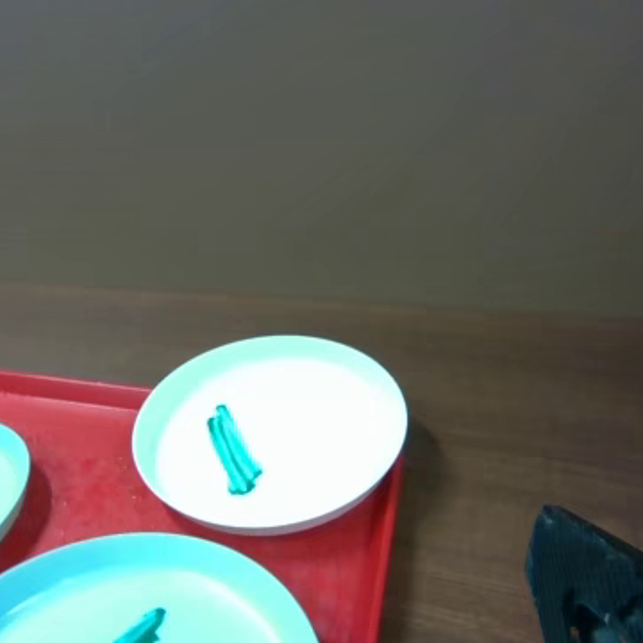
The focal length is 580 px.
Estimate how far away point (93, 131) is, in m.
0.651
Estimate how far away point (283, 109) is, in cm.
57.3
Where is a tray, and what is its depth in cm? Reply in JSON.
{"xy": [90, 501], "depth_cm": 37.6}
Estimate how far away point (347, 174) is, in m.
0.580
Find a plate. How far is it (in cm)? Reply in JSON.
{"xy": [309, 395], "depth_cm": 43.0}
